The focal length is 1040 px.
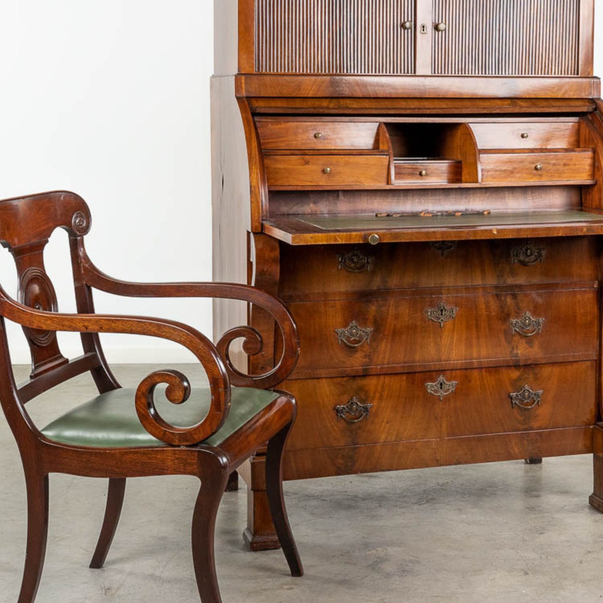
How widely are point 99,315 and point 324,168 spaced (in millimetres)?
1021

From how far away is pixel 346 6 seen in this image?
317 centimetres

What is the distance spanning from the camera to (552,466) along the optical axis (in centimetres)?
383

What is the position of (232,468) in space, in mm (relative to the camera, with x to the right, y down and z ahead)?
(-157, 378, 2365)

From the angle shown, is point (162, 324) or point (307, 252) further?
point (307, 252)

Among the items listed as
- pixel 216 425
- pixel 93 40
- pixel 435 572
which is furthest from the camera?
pixel 93 40

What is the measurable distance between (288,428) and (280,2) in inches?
50.1

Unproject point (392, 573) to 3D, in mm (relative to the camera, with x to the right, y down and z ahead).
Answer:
(254, 756, 2902)

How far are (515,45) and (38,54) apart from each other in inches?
109

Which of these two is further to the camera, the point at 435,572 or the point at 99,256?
the point at 99,256

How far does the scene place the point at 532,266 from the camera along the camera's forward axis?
3246 millimetres

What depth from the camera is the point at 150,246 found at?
5.38m

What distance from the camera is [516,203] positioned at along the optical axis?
3.31m

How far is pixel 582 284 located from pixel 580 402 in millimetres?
384

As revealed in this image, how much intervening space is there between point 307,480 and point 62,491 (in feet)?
2.80

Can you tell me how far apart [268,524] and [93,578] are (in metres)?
0.52

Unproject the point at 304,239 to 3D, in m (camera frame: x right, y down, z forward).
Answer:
(0.01, -0.16, 2.66)

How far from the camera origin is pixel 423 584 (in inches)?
111

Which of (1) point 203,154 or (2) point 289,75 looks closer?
(2) point 289,75

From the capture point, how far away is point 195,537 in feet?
7.86

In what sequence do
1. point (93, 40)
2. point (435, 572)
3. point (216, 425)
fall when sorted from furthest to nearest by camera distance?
point (93, 40) > point (435, 572) > point (216, 425)

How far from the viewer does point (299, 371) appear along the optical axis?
3.09m

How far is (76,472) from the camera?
2.42 m
